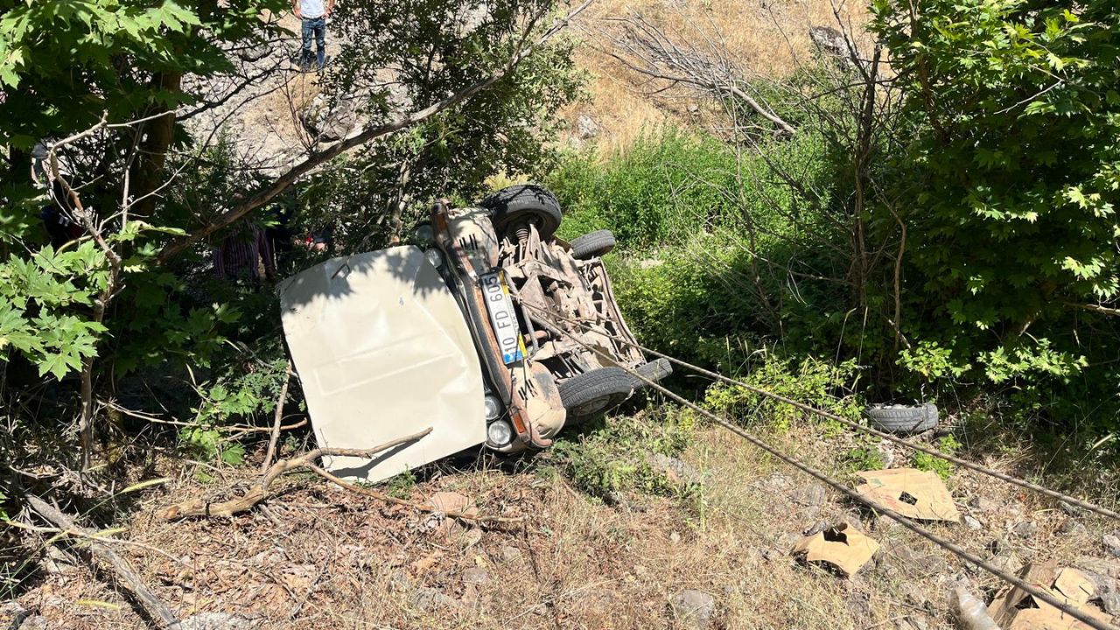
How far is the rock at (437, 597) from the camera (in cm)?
415.2
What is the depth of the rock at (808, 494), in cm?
525.0
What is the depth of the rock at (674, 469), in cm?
535.2
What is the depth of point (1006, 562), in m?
4.76
